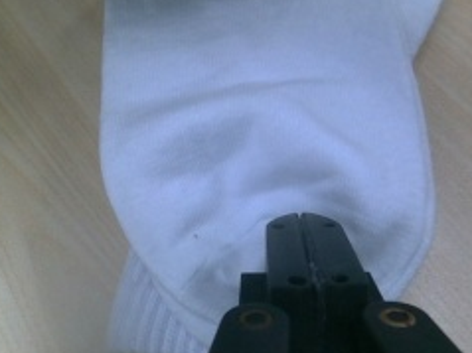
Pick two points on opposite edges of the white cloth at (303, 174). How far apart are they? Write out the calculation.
Real size ≈ 9.2 cm
Edge pixels: (103, 174), (429, 174)
Size in the image = 429 - 103 = 326 px
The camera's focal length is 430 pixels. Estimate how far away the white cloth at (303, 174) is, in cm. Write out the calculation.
Distance = focal length * real size / size in the image = 430 * 9.2 / 326 = 12.1 cm
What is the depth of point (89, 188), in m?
0.139
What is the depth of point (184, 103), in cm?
12.7
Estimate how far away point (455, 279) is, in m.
0.122
